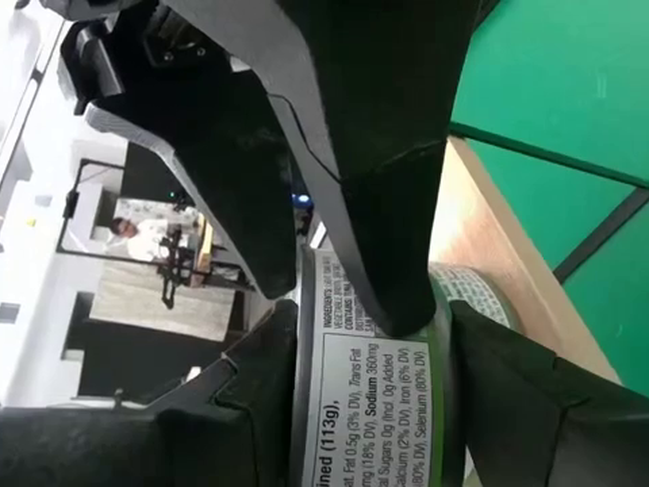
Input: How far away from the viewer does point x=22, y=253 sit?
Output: 3.57 m
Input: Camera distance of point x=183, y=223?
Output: 3.68 m
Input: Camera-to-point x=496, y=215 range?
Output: 0.16 m
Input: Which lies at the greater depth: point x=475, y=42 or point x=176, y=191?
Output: point x=176, y=191
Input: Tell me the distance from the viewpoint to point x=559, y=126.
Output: 0.33 m
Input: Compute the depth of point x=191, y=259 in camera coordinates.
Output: 3.63 m
